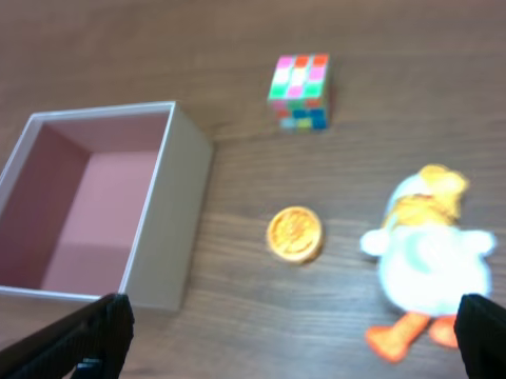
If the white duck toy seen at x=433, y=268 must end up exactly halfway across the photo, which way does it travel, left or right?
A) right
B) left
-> B) left
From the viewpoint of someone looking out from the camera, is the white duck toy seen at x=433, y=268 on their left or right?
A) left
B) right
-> B) right
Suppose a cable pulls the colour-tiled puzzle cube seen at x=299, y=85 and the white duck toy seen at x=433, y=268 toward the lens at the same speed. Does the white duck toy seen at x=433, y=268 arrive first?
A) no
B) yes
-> B) yes
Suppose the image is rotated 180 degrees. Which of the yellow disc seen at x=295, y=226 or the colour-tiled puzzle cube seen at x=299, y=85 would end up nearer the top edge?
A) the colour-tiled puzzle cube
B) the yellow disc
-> B) the yellow disc
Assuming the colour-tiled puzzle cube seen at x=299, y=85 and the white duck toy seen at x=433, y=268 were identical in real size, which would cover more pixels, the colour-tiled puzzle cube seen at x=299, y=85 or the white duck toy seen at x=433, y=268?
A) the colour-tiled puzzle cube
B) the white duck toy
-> B) the white duck toy
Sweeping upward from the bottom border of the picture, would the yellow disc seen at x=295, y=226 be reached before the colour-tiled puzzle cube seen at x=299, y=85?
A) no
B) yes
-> B) yes
